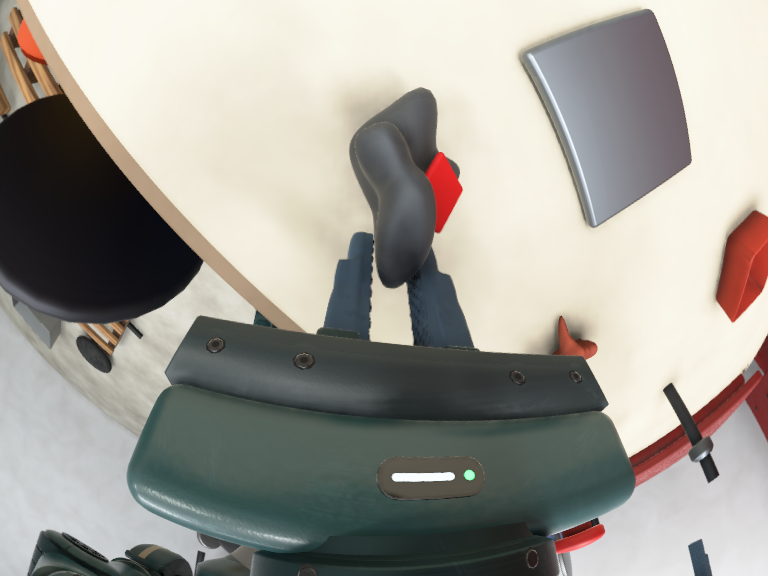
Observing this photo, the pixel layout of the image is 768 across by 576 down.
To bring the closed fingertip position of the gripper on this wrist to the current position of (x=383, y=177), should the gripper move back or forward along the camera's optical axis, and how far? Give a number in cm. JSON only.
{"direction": "back", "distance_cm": 5.5}

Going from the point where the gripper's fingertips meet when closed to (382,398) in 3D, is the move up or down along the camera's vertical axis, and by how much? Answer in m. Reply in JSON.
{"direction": "down", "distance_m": 0.040}

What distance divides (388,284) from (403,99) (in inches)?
3.00

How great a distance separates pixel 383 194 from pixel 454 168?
0.132ft

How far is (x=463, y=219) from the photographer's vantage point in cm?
17.7

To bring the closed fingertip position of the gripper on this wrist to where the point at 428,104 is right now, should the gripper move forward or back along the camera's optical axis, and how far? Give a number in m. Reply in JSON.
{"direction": "back", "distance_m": 0.051}

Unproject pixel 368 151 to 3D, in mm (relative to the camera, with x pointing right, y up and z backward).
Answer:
(-5, 47, -92)

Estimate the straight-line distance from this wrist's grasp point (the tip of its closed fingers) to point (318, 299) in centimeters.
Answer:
8.5

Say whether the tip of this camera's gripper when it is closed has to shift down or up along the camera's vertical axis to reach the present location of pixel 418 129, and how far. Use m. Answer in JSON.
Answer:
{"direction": "up", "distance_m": 0.044}

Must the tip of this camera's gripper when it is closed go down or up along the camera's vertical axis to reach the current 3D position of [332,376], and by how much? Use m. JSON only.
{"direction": "down", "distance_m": 0.036}

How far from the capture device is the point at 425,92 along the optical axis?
0.329 feet

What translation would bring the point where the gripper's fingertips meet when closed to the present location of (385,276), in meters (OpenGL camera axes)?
(-0.002, -0.014, 0.040)

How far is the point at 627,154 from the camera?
0.436 feet

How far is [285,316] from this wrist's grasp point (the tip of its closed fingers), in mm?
118

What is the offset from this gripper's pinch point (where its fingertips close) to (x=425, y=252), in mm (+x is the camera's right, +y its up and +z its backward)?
(12, -5, 46)

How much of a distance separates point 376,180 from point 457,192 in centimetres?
3.5

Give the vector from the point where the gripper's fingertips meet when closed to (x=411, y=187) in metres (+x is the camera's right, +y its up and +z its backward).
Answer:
(0.006, 0.015, 0.059)

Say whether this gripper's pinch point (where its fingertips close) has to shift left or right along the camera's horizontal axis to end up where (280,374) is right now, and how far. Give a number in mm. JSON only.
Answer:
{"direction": "left", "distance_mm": 24}

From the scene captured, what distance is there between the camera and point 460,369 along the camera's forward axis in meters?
0.064

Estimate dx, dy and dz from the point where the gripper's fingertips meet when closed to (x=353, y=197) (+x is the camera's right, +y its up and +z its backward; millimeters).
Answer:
(-21, 36, -17)
